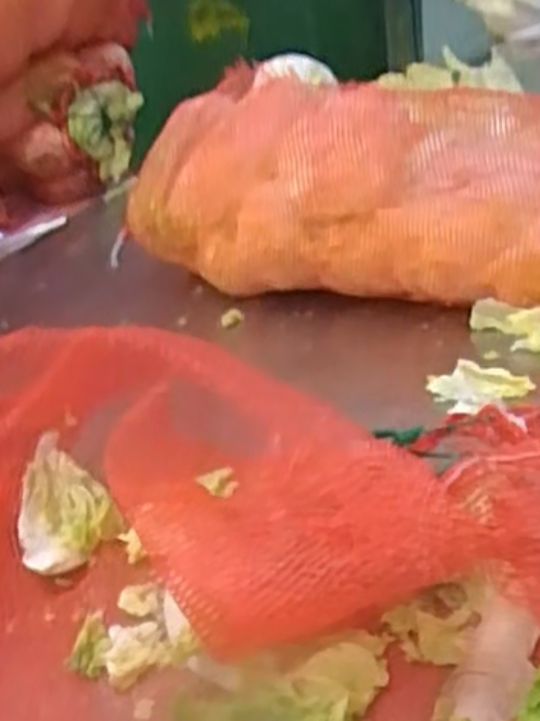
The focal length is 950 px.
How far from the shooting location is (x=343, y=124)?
1025 mm

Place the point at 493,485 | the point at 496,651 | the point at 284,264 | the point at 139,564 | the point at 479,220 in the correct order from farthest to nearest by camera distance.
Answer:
the point at 284,264 > the point at 479,220 > the point at 139,564 > the point at 496,651 > the point at 493,485

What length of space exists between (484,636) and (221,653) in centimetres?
16.1

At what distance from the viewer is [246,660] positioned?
552 mm

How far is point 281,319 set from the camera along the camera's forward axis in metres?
1.07

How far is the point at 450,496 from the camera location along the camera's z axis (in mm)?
499

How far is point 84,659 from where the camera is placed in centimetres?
61.0

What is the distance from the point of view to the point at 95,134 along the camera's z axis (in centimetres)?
162.7

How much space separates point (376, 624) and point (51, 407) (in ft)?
1.00

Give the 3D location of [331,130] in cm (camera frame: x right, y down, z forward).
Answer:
(6.8, -24.2, 102.9)

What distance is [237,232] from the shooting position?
1.07 m

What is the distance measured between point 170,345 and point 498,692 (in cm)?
32.0

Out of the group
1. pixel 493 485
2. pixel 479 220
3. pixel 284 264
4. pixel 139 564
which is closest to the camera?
pixel 493 485

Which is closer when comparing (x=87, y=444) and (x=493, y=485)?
(x=493, y=485)

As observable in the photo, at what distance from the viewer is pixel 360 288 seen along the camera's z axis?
103.9 cm

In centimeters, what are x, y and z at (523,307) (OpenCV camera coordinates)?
(25.7, -5.4, 94.5)

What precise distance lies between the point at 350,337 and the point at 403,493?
1.741 ft

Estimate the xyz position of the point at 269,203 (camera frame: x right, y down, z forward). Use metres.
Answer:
(0.002, -0.166, 1.039)

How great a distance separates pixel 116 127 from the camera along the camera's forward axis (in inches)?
65.01

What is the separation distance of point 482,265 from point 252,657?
53.6 centimetres

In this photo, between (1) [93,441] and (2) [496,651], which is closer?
(2) [496,651]

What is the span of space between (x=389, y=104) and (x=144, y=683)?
27.65 inches

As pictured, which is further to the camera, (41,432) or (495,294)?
(495,294)
